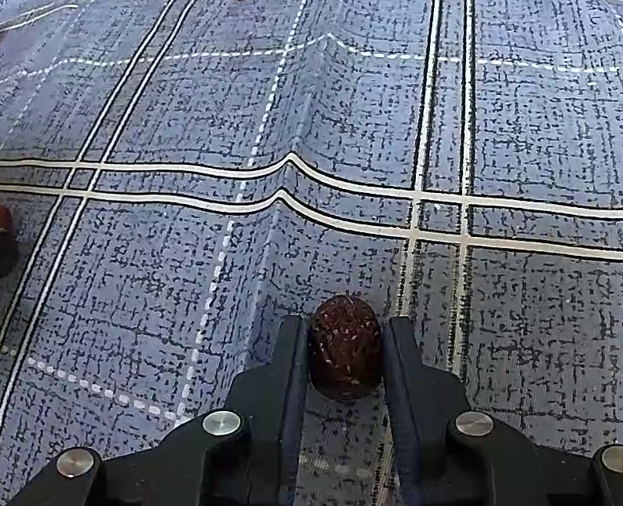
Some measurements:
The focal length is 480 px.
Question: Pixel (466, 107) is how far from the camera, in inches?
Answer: roughly 6.5 inches

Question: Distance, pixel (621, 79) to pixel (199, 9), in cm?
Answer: roughly 21.9 centimeters

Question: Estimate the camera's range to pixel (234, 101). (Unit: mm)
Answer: roughly 193 millimeters

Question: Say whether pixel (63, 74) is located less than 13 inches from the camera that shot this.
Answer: yes

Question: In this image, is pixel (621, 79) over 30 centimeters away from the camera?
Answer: no

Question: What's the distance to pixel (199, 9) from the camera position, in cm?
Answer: roughly 24.1 centimeters

